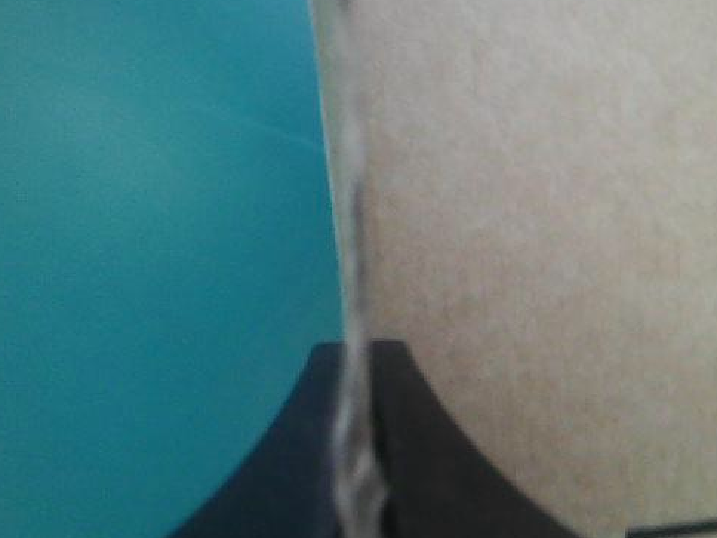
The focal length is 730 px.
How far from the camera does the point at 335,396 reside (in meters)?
0.099

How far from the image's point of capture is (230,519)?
0.239ft

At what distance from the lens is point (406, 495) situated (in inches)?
3.03

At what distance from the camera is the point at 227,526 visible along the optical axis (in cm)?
7.1

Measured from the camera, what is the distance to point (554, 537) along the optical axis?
0.068 meters

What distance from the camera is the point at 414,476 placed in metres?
0.080

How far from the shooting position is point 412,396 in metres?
0.098
